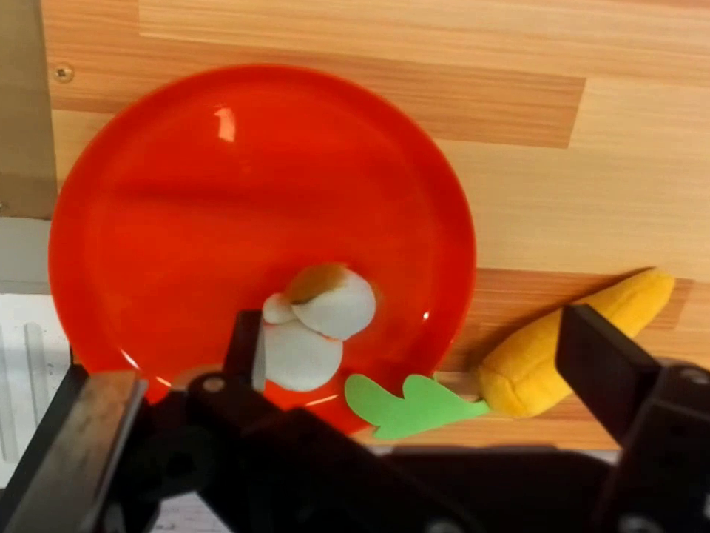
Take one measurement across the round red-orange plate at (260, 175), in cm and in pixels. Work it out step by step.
Physical span ≈ 18.0 cm
Opposite edges: (56, 207), (473, 274)
Span in pixels = √((473 − 56)² + (274 − 207)²) = 422 px
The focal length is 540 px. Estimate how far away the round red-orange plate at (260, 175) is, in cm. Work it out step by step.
Distance from the camera = focal length × physical span / span in pixels = 540 × 18.0 / 422 = 23.0 cm
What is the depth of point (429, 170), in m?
0.227
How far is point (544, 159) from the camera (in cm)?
23.9
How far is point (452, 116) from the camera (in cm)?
22.9
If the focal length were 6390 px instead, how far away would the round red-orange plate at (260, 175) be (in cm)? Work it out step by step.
Distance from the camera = focal length × physical span / span in pixels = 6390 × 18.0 / 422 = 272.6 cm
